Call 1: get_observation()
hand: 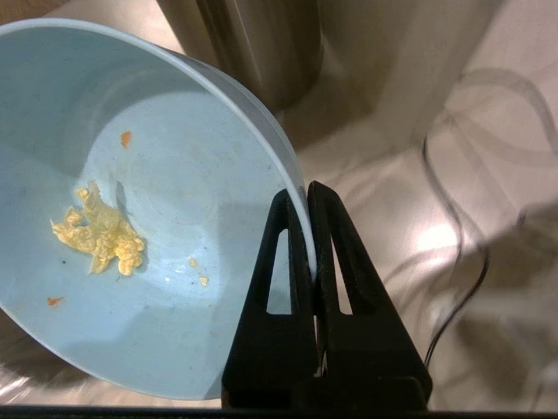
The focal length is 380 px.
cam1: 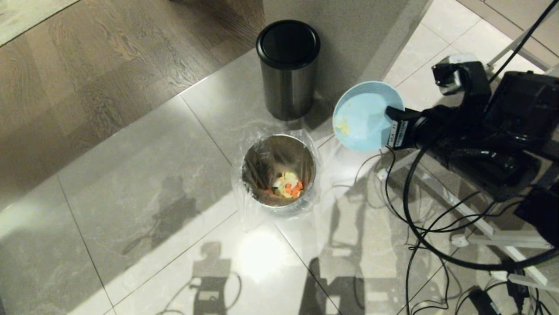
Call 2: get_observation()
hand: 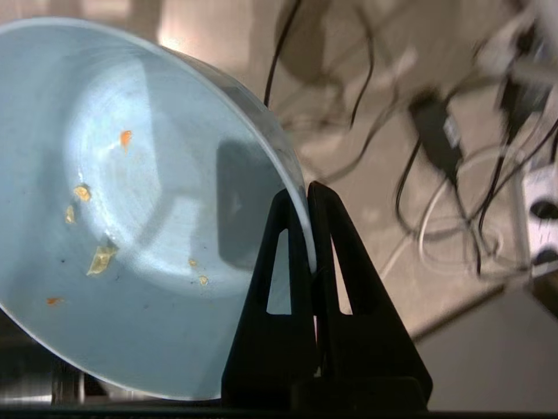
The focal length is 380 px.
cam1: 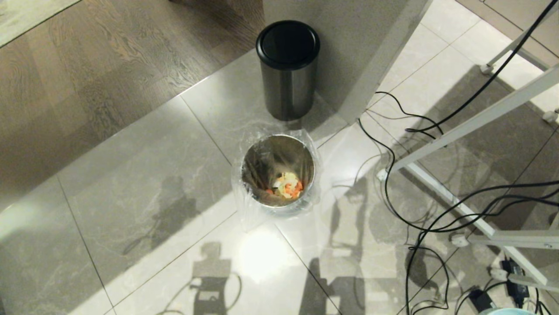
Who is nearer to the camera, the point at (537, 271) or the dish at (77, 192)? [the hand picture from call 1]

The dish at (77, 192).

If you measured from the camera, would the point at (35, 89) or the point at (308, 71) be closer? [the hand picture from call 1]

The point at (35, 89).

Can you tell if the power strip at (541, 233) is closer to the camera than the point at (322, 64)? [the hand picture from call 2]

No.

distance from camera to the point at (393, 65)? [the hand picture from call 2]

53 centimetres.

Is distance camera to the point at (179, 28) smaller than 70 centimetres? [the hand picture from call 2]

Yes.

